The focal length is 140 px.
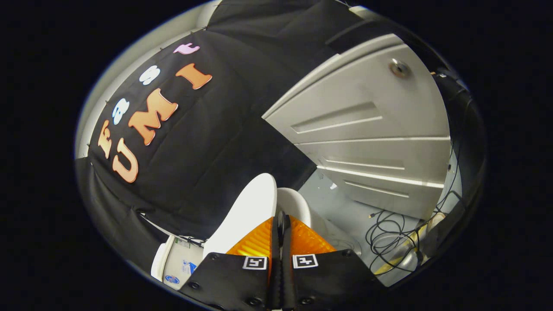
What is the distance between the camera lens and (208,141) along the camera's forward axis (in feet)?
2.66

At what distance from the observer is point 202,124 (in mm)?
768

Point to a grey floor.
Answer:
(341,216)

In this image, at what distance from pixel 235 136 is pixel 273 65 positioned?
0.71 m

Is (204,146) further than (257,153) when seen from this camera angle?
No

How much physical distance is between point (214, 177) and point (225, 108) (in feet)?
1.73

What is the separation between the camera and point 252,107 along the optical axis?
870 mm

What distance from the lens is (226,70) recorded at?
2.425ft

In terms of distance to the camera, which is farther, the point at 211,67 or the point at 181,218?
the point at 181,218

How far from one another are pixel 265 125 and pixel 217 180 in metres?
0.54

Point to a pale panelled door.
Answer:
(371, 129)

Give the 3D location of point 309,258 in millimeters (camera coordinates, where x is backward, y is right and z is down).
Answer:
(-63, 17, 65)

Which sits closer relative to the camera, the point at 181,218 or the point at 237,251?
the point at 237,251

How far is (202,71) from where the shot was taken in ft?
2.21

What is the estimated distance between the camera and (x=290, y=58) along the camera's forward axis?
2.826 feet

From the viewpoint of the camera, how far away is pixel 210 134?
2.642 ft

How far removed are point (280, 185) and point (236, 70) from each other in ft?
3.42

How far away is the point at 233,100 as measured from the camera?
2.664ft

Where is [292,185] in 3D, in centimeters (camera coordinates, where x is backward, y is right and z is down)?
(-112.4, 9.1, 22.4)
